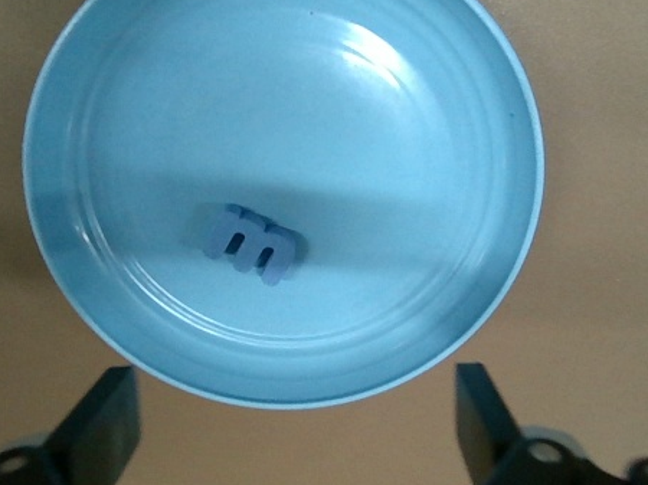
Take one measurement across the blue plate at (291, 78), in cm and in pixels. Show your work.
Real size ≈ 19.5 cm
Opposite edges: (23, 163), (542, 163)
Size in pixels = 542 - 23 = 519 px
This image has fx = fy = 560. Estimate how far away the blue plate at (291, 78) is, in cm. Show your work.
Distance from the camera = focal length * real size / size in pixels = 560 * 19.5 / 519 = 21.0 cm
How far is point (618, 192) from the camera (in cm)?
24.7
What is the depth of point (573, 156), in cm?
24.1
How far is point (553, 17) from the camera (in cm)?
22.3
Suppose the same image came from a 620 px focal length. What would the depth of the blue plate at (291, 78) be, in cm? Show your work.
Distance from the camera = focal length * real size / size in pixels = 620 * 19.5 / 519 = 23.3 cm
